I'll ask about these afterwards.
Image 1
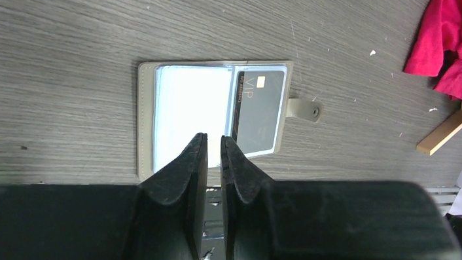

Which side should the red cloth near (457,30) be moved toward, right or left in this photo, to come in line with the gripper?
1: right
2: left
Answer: 2: left
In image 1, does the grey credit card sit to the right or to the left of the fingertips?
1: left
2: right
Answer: 2: right
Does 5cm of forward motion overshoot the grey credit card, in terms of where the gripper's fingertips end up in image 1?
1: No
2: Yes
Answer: 1: No
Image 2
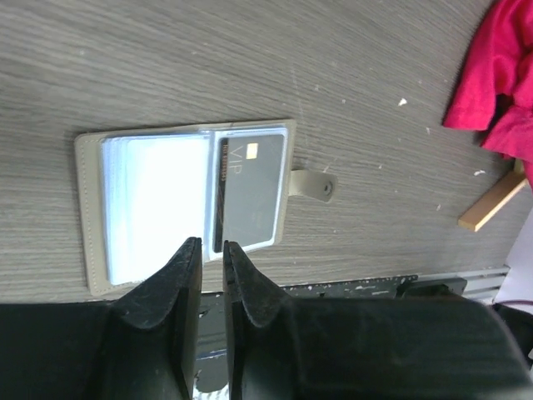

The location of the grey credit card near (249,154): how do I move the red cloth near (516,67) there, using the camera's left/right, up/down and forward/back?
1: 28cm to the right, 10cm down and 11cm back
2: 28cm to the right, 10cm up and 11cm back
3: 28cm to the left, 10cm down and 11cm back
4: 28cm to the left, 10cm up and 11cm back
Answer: 3: 28cm to the left, 10cm down and 11cm back
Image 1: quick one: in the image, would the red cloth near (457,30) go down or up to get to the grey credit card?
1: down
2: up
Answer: 1: down
